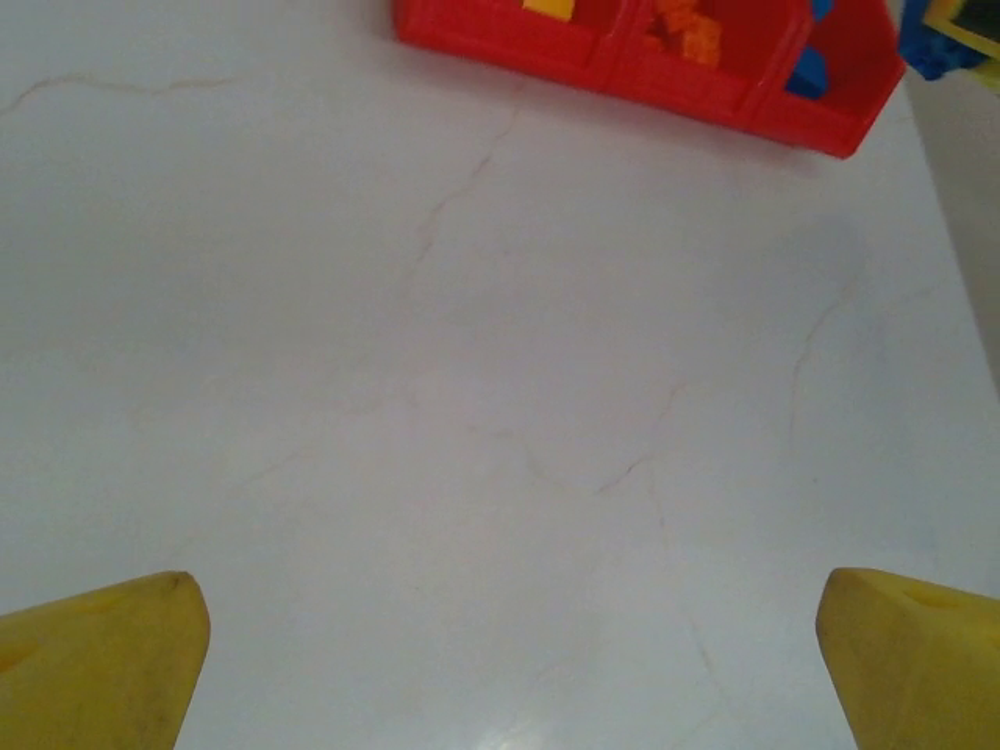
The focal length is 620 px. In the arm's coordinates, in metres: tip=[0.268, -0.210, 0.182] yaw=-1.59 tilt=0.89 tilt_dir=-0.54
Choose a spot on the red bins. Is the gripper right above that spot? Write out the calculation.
Red bins: pixel (658, 78)
Spot straight below the gripper: (281, 577)
Offset right in the picture ≈ 0.175 m
Offset up in the picture ≈ 0.269 m
Picture right, in the arm's axes = (cos(yaw), sin(yaw)) = (cos(-1.59), sin(-1.59)) = (-0.019, -1.000)
Picture up, in the arm's axes = (-sin(yaw), cos(yaw)) = (1.000, -0.019)
Move = offset right * picture right + offset up * picture up = 0.175 * (-0.019, -1.000) + 0.269 * (1.000, -0.019) = (0.266, -0.180) m
New position = tip + move = (0.268, -0.210) + (0.266, -0.180) = (0.534, -0.390) m
Distance to move = sqrt(0.266^2 + (-0.180)^2) = 0.321 m
Lined up (within 0.02 m)? 0.321 >= 0.02, so no
